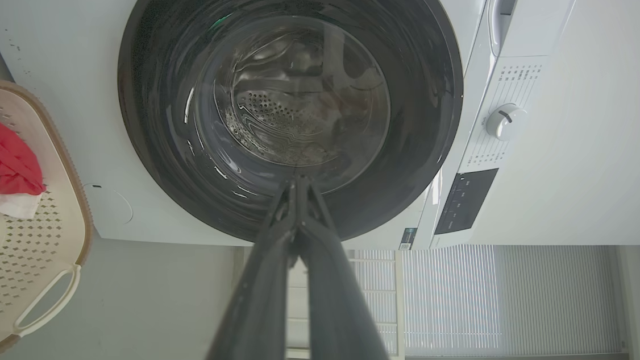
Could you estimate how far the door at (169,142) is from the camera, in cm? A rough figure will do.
Depth: 43 cm.

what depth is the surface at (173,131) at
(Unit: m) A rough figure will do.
The surface at (173,131) sits about 0.42 m away.

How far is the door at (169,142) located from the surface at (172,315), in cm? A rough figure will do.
Roughly 85 cm.

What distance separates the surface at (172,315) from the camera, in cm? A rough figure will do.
It's about 100 cm away.

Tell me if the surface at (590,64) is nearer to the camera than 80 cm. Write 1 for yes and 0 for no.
1

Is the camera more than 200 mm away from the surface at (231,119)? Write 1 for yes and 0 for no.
1

